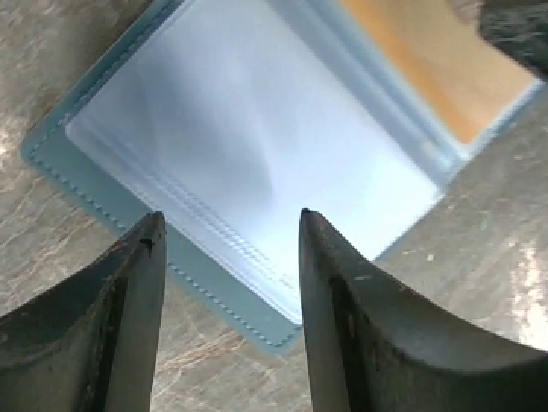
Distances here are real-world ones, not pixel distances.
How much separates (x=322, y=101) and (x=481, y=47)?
50mm

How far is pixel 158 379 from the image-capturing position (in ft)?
0.639

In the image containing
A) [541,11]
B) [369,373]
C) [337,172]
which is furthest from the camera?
[337,172]

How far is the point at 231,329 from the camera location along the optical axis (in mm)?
195

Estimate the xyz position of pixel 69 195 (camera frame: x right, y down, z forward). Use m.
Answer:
(-0.057, -0.003, 0.163)

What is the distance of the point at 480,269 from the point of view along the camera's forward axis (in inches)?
8.35

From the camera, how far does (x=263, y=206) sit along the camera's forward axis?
0.565 ft

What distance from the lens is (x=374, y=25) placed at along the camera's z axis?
161 millimetres

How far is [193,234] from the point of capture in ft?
0.563

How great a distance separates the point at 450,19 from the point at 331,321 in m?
0.110

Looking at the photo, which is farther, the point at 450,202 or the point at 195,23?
the point at 450,202

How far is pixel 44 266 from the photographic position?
0.170 metres

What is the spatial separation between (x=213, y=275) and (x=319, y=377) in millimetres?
77

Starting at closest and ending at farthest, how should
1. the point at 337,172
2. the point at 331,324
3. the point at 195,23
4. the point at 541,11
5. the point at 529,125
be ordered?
the point at 331,324 < the point at 541,11 < the point at 195,23 < the point at 337,172 < the point at 529,125

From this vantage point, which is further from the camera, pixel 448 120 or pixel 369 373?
pixel 448 120

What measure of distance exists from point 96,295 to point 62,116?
0.078 metres

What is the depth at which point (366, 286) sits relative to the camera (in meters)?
0.100

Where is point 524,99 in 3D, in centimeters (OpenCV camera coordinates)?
(7.6, -3.3, 18.3)

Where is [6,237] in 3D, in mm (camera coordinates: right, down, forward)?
(-75, 9, 164)

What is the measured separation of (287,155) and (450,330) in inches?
3.70

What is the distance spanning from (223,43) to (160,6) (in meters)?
0.019

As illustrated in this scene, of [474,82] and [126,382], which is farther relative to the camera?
[474,82]

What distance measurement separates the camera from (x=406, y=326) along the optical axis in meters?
0.083
